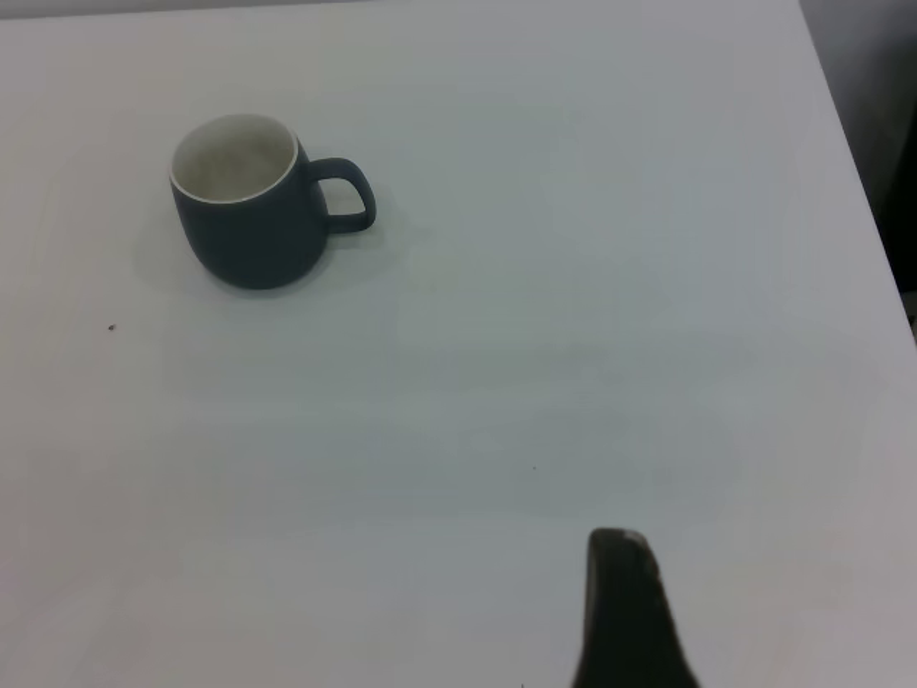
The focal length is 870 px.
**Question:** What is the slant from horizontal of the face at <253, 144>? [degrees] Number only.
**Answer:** 54

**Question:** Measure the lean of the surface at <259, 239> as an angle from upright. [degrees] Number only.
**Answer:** 1

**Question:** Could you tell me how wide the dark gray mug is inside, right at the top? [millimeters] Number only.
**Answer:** 74

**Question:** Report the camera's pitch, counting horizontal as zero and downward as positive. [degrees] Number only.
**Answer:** 57

